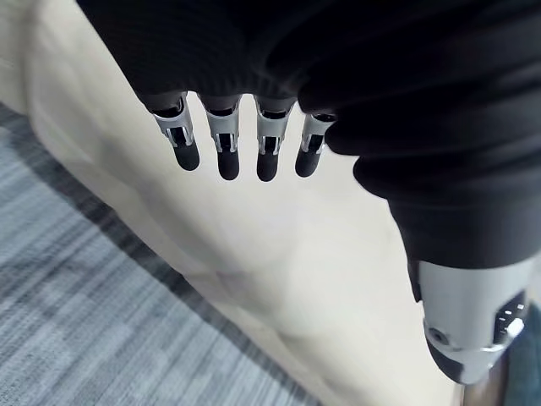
Check if the spot at <339, 141> is closer to camera than the spot at <100, 353>.
=> Yes
which one is more distant the spot at <48, 380> or the spot at <517, 218>
=> The spot at <48, 380>
depth check: the spot at <122, 13> vs the spot at <121, 328>, which is farther
=> The spot at <121, 328>
So how far away from us is the spot at <62, 264> in this picture in m?
=> 0.459 meters
